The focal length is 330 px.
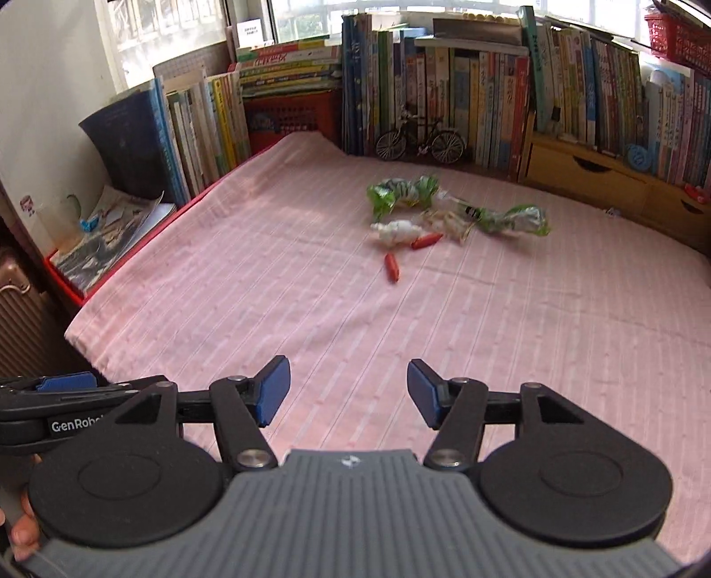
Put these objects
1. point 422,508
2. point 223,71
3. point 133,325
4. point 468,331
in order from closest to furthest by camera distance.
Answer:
point 422,508
point 468,331
point 133,325
point 223,71

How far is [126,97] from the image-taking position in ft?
1.288

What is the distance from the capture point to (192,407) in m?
0.083

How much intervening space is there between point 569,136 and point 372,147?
399 mm

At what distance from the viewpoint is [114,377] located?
319mm

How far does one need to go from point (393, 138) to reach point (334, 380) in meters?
0.477

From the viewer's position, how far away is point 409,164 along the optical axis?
601 millimetres

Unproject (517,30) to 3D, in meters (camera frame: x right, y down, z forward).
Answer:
(0.283, -0.437, 0.390)

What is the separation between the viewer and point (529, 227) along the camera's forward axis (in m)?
0.385

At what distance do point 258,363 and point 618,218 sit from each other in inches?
24.19

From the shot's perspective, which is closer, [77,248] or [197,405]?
[197,405]

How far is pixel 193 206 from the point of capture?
475mm

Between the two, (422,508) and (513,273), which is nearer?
(422,508)

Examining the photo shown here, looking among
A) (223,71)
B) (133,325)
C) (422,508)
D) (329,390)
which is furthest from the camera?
(223,71)

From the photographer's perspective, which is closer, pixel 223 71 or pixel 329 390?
pixel 329 390

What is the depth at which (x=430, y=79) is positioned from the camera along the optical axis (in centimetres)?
52.2

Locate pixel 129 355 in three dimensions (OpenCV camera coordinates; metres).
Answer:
(-0.278, 0.088, 0.340)

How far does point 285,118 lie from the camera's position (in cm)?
65.0

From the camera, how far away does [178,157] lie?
20.14 inches

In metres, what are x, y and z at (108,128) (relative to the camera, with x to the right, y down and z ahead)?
(-0.457, -0.292, 0.443)

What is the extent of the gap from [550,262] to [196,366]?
45.2 centimetres

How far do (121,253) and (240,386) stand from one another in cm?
45.3

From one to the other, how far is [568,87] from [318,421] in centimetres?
65.2
